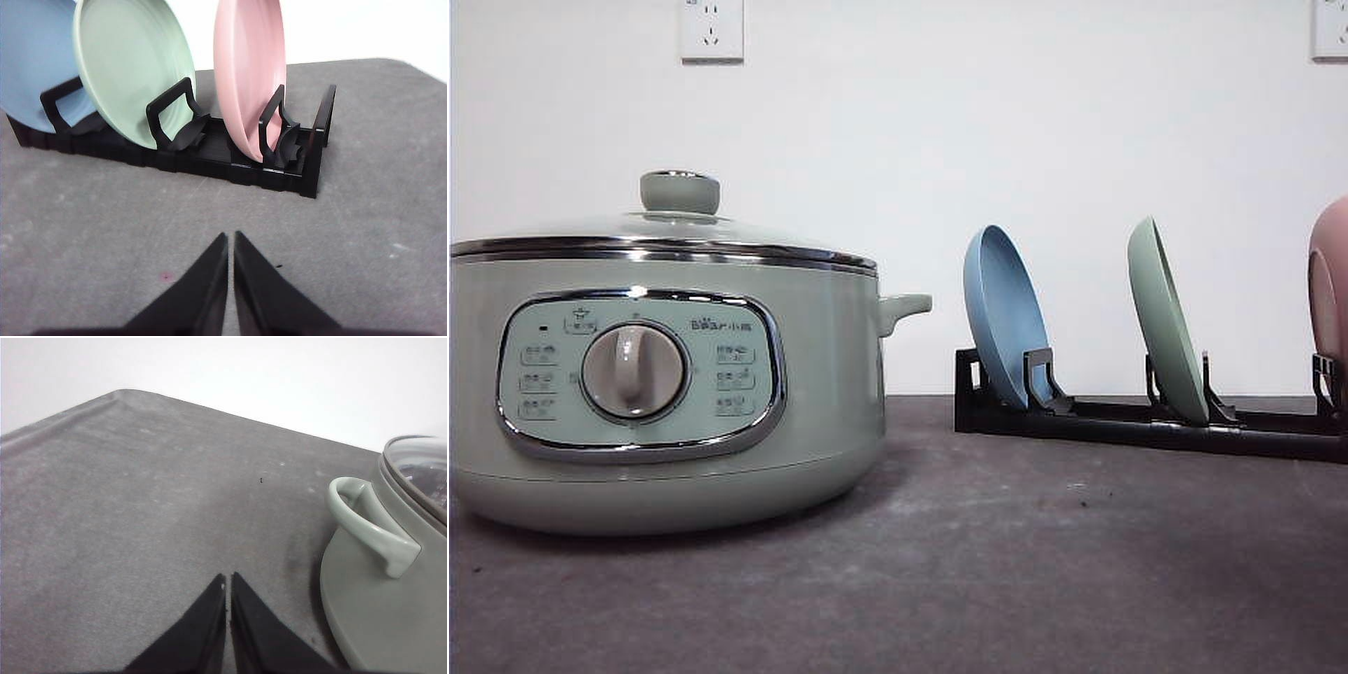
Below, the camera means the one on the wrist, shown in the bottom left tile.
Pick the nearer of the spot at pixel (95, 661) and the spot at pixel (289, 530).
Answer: The spot at pixel (95, 661).
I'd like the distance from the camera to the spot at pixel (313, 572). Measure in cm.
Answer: 32.8 centimetres.
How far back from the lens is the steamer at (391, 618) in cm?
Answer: 18.7 centimetres.
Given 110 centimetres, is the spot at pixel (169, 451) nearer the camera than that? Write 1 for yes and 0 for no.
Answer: 1
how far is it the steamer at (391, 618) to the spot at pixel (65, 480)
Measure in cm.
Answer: 35.5 centimetres.
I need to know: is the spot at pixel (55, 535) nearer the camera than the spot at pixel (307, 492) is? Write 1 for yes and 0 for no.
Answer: 1
